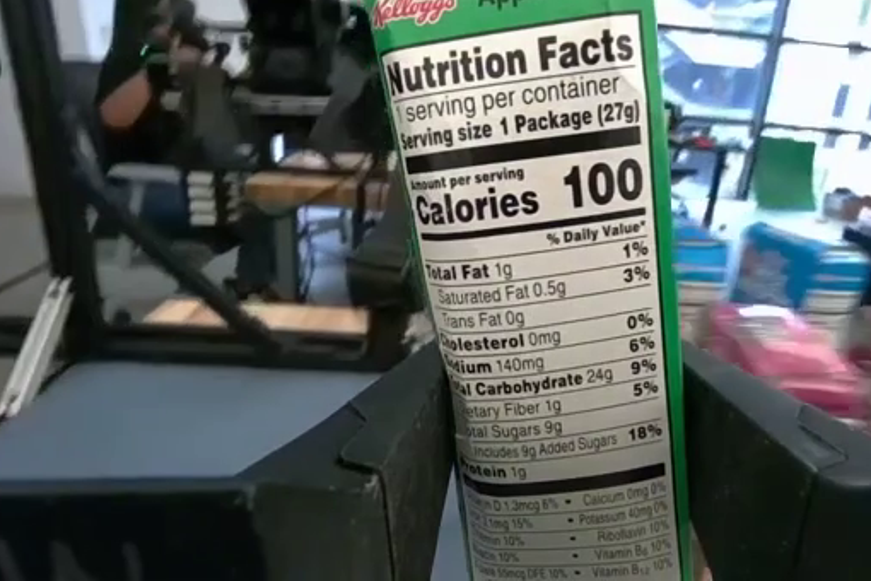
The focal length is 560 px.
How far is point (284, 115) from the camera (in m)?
0.37
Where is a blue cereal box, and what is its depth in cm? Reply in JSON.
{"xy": [803, 272], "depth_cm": 34.7}
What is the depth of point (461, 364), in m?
0.09
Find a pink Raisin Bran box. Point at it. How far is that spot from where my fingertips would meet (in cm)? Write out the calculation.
Where the fingertips would meet: pixel (570, 367), depth ≈ 10.9 cm
Pink Raisin Bran box: pixel (762, 339), depth ≈ 20.9 cm
Ahead = object depth - fingertip depth = 20.9 - 10.9 = 10.0 cm
Right of the fingertips ≈ 8.2 cm
Down from the fingertips ≈ 0.7 cm
Total distance = √(ahead² + right² + down²) = √(10.0² + 8.2² + 0.7²) = 13.0 cm
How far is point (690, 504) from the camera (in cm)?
9.1
